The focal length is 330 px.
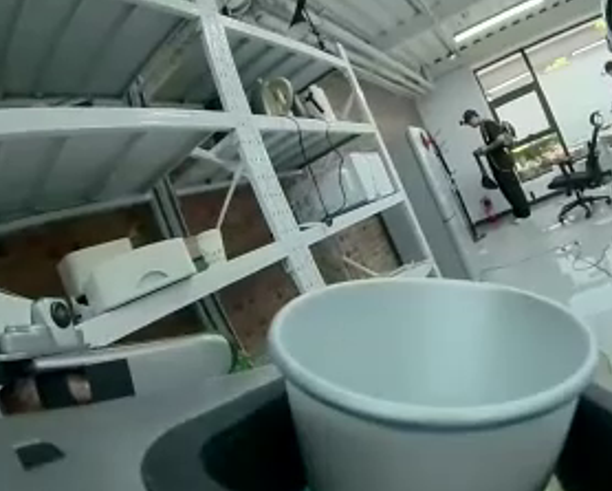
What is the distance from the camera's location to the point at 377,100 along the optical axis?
3.728 m

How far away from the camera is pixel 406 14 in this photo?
9.826ft

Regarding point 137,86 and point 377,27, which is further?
point 377,27

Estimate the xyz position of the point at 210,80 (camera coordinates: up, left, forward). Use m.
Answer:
(0.740, 0.479, 1.509)

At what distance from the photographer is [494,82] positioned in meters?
4.130

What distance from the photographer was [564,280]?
68.94 inches

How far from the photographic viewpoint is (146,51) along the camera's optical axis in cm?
114.1

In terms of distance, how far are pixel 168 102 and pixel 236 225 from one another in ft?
2.217

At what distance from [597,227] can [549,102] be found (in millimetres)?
2797

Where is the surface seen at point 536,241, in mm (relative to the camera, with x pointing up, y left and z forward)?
(7, -2220, 2730)

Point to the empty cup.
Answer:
(432, 448)

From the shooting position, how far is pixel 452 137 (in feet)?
15.204

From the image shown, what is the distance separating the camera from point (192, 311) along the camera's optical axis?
141.8 cm

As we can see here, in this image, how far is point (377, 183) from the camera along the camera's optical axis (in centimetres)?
157.8

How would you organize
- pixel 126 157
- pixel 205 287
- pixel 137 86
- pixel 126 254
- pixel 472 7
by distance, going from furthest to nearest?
1. pixel 472 7
2. pixel 137 86
3. pixel 126 157
4. pixel 205 287
5. pixel 126 254

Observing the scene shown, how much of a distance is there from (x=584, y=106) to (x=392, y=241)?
386.4cm

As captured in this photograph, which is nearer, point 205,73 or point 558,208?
point 205,73

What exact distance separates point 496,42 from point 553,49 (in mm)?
931
